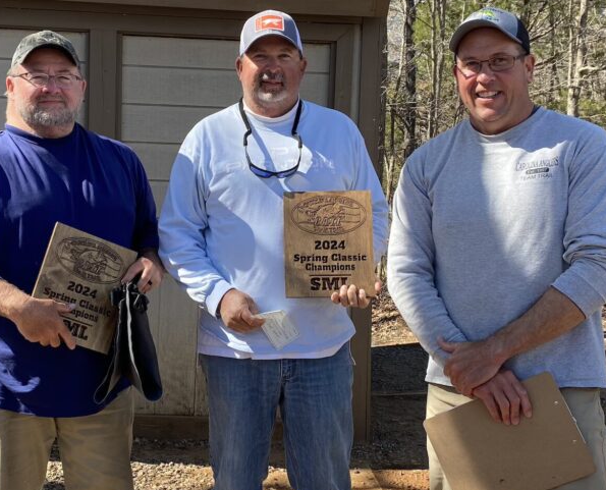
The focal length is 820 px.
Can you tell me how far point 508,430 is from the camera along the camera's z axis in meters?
2.53

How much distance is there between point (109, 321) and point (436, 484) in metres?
1.21

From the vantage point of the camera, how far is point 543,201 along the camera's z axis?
2.46 meters

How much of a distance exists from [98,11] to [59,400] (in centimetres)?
299

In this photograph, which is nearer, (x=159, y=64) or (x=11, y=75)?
(x=11, y=75)

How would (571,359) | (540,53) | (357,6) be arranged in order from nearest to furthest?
(571,359) < (357,6) < (540,53)

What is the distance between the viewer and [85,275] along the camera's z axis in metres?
2.66

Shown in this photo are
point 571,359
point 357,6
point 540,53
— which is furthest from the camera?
point 540,53

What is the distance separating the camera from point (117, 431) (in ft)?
9.46

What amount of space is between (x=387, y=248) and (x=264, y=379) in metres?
0.67

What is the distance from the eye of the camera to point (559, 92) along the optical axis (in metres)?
14.6

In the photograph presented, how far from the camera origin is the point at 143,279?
2.76 m

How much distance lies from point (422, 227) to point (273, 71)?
0.74 meters

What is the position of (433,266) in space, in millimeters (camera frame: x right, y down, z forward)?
(428, 70, 2712)

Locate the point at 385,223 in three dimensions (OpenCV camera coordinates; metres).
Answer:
(0.29, -0.08, 2.92)

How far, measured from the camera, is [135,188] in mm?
2937

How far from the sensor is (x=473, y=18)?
2.54 m

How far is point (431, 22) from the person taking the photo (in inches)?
558

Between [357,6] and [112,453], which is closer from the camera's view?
[112,453]

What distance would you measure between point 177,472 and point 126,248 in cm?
242

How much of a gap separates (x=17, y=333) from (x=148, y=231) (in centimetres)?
59

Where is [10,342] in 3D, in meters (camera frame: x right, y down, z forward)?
(-0.95, 0.32, 2.64)
